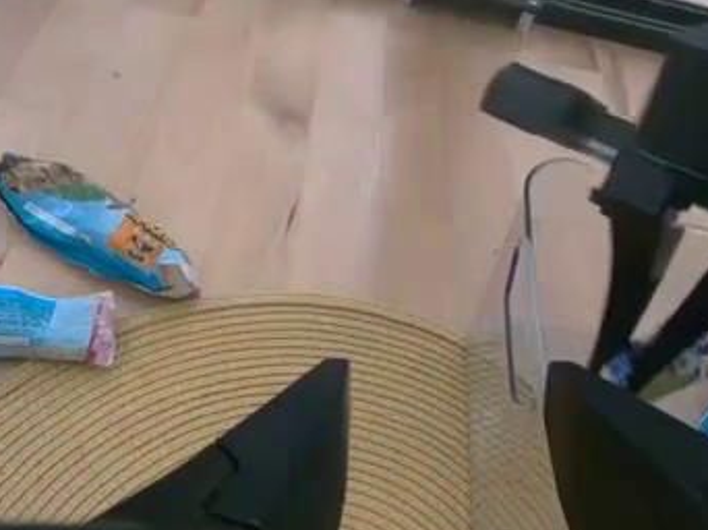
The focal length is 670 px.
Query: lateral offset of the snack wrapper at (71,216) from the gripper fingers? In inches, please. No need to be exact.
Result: Left 7 in
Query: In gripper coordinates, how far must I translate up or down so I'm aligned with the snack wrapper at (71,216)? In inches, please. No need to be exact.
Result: Down 1 in
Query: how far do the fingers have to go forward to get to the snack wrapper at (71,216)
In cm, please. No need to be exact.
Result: 23 cm
